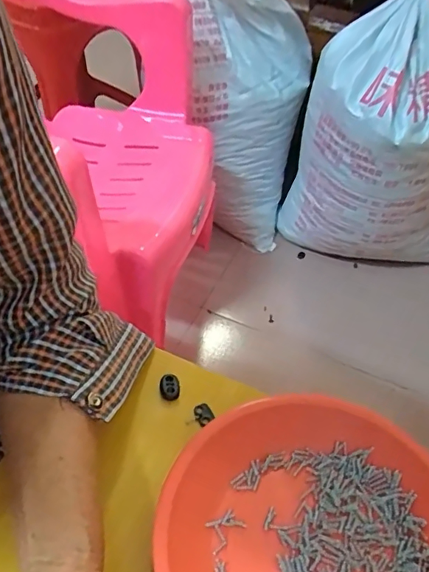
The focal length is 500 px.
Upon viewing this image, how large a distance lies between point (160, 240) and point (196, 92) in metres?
0.377

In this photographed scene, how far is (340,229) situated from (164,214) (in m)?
0.413

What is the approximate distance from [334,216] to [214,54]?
0.372 metres

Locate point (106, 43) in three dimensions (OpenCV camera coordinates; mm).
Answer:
(-238, -527, 1165)

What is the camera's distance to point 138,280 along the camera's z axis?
2.413 ft

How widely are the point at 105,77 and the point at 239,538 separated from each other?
3.916ft

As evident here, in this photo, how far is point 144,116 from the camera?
0.981 metres

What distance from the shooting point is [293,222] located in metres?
1.127

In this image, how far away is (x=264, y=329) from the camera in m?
1.021

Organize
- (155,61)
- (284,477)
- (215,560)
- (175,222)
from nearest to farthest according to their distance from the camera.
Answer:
(215,560)
(284,477)
(175,222)
(155,61)

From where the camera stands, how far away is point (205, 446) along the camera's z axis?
0.334 meters

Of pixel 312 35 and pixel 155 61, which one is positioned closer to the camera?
pixel 155 61

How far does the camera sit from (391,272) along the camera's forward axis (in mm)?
1151

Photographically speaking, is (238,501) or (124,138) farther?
(124,138)

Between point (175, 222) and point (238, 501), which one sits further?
point (175, 222)

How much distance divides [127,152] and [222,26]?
27.5cm

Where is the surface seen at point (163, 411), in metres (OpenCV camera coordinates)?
(-0.039, 0.095, 0.368)

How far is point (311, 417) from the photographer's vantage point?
350 millimetres

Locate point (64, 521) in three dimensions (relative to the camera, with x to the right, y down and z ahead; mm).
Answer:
(-79, 123, 249)

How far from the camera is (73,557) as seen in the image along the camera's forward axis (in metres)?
0.232

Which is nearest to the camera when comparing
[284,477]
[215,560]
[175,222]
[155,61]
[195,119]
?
[215,560]

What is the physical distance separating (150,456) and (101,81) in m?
1.187

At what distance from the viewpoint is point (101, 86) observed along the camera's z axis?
4.409 ft
